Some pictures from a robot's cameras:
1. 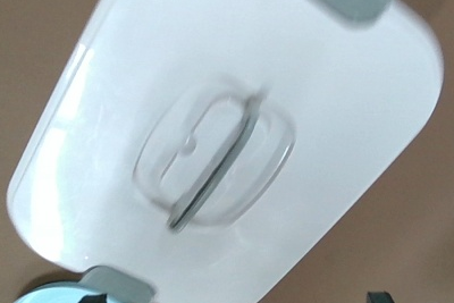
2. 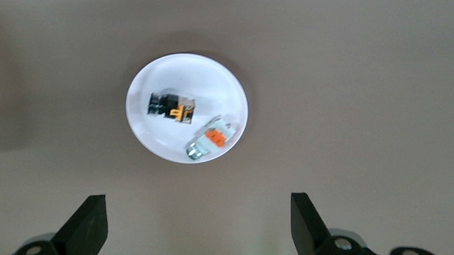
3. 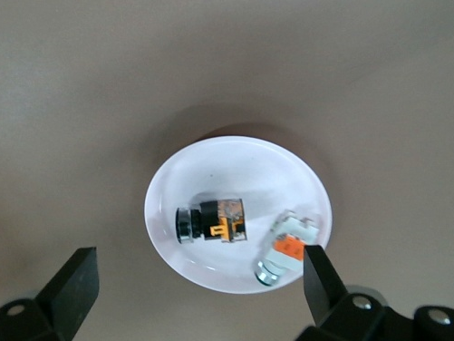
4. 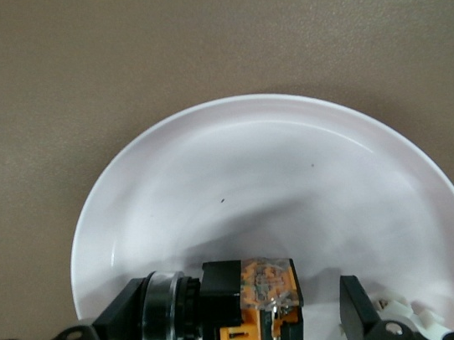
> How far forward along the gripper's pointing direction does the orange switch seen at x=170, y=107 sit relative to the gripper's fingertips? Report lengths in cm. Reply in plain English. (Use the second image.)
It's 29.6 cm.
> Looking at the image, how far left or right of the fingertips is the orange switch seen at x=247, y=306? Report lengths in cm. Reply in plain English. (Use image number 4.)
Roughly 0.3 cm right.
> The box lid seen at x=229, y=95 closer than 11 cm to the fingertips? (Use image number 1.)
No
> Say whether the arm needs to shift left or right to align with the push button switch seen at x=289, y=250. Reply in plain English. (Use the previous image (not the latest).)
right
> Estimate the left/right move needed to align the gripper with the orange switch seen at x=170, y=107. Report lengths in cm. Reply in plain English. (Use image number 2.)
5.8 cm left or so.
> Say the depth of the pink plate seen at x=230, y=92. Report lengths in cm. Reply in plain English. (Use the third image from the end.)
The pink plate seen at x=230, y=92 sits about 48.0 cm away.
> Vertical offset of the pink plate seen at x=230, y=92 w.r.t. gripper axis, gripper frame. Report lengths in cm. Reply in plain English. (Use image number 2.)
I'd say 1.2 cm up.
